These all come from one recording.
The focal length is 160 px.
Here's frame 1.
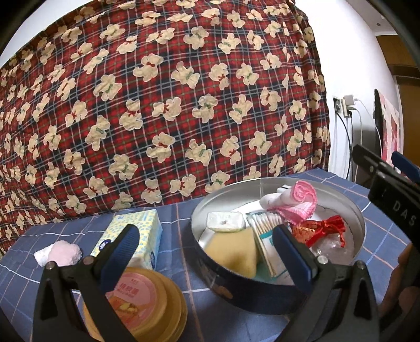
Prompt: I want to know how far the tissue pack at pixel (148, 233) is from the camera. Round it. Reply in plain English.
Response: It's 9 inches away.

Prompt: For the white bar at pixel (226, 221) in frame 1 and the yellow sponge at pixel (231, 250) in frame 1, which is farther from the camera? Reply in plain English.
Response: The white bar is the farther one.

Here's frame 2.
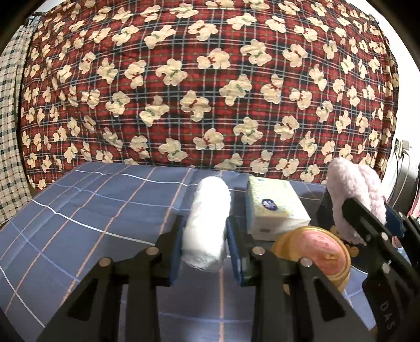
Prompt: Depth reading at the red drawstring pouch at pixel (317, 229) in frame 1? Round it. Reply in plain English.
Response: I'd say 7 inches.

